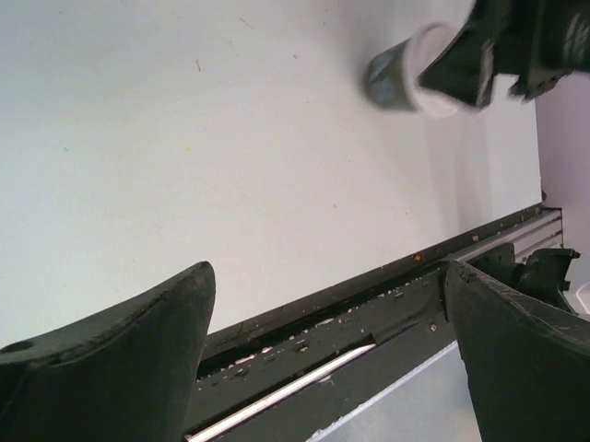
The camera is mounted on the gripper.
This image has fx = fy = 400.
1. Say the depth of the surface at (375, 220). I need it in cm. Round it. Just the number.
48
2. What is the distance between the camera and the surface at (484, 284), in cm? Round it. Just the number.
11
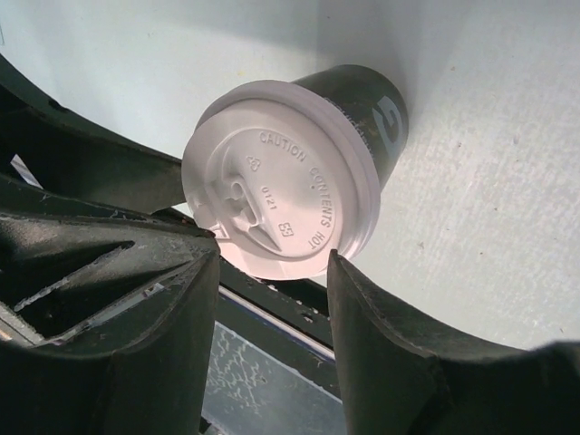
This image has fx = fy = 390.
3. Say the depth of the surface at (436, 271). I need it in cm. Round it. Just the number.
27
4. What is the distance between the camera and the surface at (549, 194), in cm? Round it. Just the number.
20
